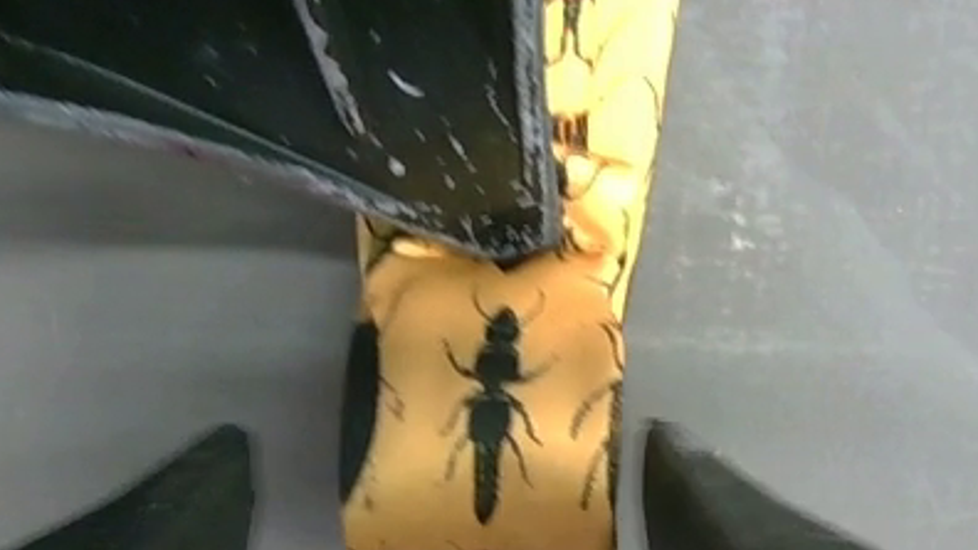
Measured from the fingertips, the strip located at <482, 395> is 2.3 cm away.
